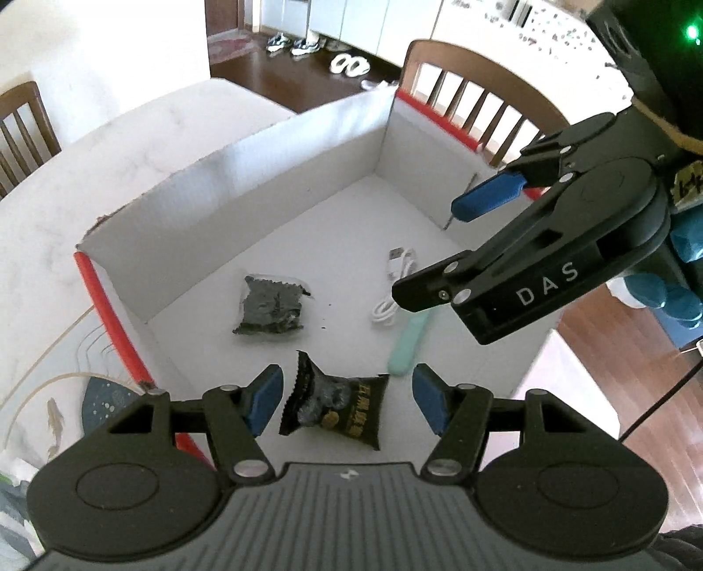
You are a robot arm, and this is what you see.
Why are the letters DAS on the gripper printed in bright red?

They're not red; they're white or light grey.

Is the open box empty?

No, there are several items in it.

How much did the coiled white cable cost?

The photo can't show its price.

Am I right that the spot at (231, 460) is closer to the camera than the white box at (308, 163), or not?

Yes

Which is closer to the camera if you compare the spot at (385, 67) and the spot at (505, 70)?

The spot at (505, 70)

